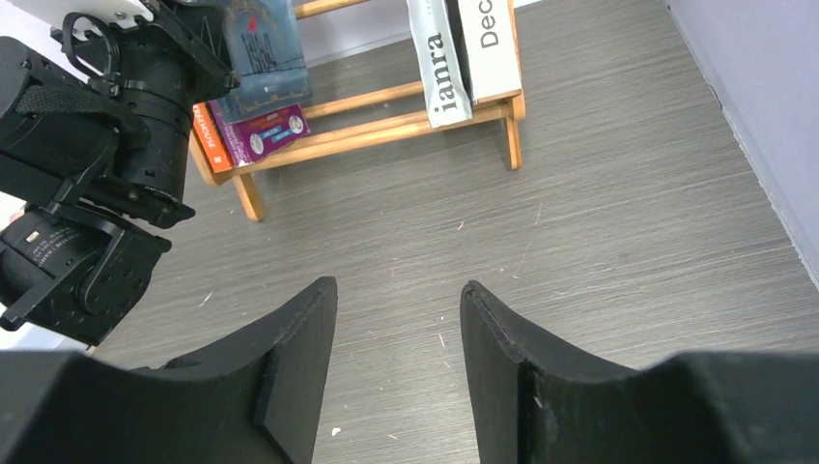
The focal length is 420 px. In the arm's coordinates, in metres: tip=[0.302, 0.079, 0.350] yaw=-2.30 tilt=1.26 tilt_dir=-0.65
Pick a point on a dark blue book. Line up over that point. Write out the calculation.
Dark blue book: at (263, 39)
Where the gripper would land: (467, 364)
Offset right in the picture ≈ -0.186 m
Offset up in the picture ≈ 0.322 m
Picture right, in the arm's axes = (cos(yaw), sin(yaw)) = (cos(-2.30), sin(-2.30)) = (-0.666, -0.746)
Picture up, in the arm's axes = (-sin(yaw), cos(yaw)) = (0.746, -0.666)
Move = offset right × picture right + offset up × picture up = -0.186 × (-0.666, -0.746) + 0.322 × (0.746, -0.666) = (0.364, -0.076) m
Target = tip + move = (0.302, 0.079) + (0.364, -0.076) = (0.666, 0.003) m
Distance to move = √(0.364² + (-0.076)²) = 0.372 m
Lined up already (within 0.02 m)? 0.372 ≥ 0.02, so no
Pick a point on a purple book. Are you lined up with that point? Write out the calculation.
Purple book: at (257, 135)
Where the gripper would land: (467, 364)
Offset right in the picture ≈ -0.212 m
Offset up in the picture ≈ 0.241 m
Picture right, in the arm's axes = (cos(yaw), sin(yaw)) = (cos(-2.30), sin(-2.30)) = (-0.666, -0.746)
Picture up, in the arm's axes = (-sin(yaw), cos(yaw)) = (0.746, -0.666)
Move = offset right × picture right + offset up × picture up = -0.212 × (-0.666, -0.746) + 0.241 × (0.746, -0.666) = (0.321, -0.002) m
Target = tip + move = (0.302, 0.079) + (0.321, -0.002) = (0.623, 0.077) m
Distance to move = √(0.321² + (-0.002)²) = 0.321 m
Lined up (within 0.02 m)? 0.321 ≥ 0.02, so no
